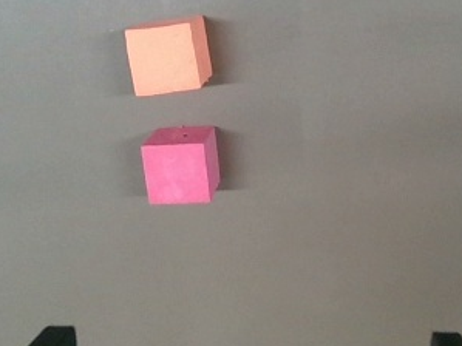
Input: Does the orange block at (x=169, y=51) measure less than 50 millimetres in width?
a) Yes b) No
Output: b) No
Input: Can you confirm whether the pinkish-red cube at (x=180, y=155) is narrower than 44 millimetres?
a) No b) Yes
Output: a) No
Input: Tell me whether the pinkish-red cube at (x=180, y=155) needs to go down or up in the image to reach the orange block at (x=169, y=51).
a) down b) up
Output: b) up
